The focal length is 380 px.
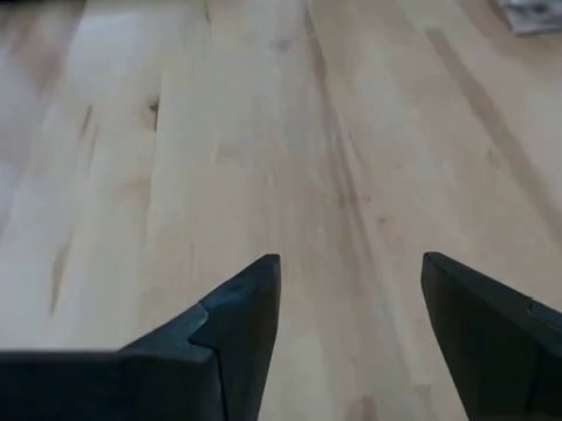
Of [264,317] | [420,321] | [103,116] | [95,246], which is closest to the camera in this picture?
[264,317]

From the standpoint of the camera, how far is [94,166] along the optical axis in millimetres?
265

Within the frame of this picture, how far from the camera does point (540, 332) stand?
5.9cm

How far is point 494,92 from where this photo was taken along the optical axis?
0.250 metres

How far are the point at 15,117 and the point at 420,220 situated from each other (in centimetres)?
30.8

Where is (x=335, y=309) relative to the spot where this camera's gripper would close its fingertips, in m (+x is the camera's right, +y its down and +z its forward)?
(0.005, 0.029, 0.074)

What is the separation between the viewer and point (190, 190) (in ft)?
0.787

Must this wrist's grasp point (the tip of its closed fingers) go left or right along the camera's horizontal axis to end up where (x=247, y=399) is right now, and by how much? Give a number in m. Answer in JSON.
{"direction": "left", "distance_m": 0.028}

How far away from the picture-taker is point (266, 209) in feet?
0.728

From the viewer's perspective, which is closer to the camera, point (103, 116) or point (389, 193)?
point (389, 193)

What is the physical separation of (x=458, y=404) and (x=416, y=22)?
0.956 ft

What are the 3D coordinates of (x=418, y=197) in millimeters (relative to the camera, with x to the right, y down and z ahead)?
(79, -8, 211)

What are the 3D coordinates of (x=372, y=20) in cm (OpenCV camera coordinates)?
(8.0, -16.5, 32.1)

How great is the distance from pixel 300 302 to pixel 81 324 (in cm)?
11.0

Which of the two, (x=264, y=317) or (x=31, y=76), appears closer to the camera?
(x=264, y=317)

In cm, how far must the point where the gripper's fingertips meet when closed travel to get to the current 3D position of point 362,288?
8.2

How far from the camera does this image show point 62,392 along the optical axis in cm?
3.6

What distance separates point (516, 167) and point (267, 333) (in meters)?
0.195

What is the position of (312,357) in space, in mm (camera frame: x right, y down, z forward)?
(14, 67, 171)

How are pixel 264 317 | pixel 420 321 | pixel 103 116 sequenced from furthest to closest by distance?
pixel 103 116 → pixel 420 321 → pixel 264 317

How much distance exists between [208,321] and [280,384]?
0.115 metres

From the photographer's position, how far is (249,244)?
0.210 m

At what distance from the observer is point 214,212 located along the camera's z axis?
22.7cm

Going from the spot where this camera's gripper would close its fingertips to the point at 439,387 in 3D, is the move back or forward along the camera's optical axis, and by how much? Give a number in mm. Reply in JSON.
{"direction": "forward", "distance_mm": 47}

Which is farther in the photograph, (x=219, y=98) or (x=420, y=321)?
(x=219, y=98)

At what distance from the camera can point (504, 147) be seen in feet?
0.726

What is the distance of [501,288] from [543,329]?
18mm
